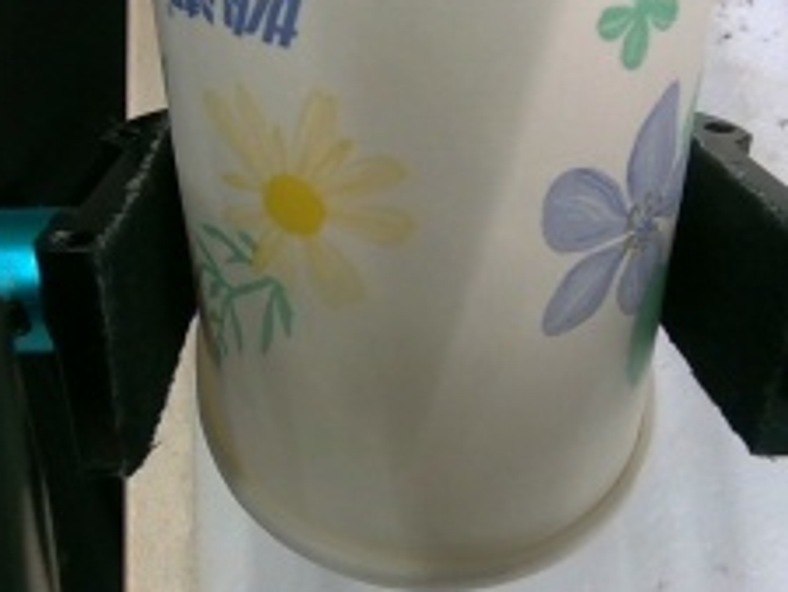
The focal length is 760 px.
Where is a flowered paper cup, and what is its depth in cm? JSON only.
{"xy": [422, 173], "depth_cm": 7.0}
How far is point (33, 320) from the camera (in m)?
0.081
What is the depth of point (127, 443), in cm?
8.3
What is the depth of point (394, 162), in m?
0.070
